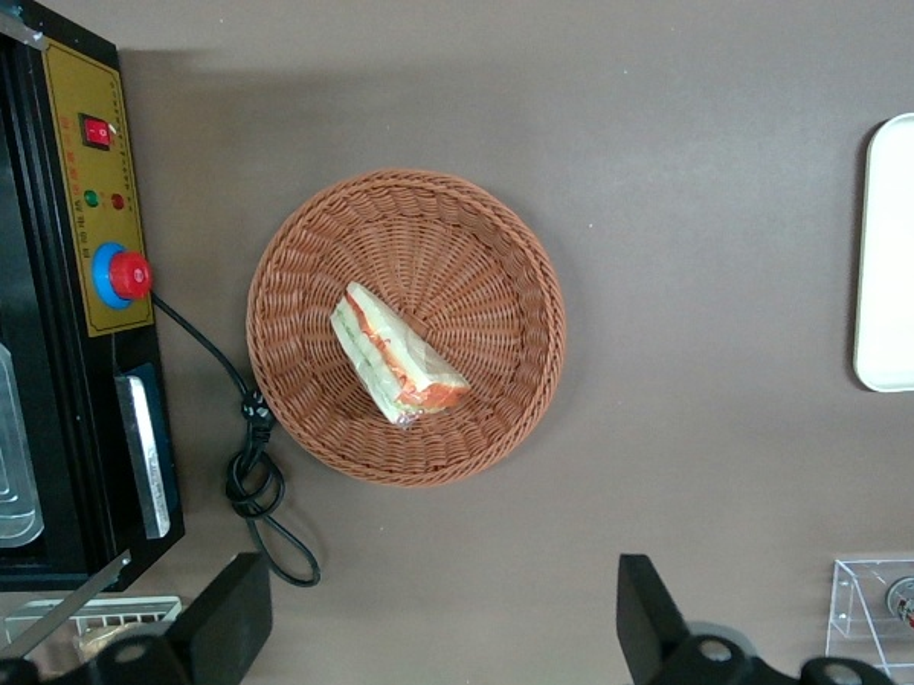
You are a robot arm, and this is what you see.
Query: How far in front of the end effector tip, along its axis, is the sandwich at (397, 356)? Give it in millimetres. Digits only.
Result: 338
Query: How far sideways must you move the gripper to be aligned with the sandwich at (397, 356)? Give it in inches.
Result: left: 2.6
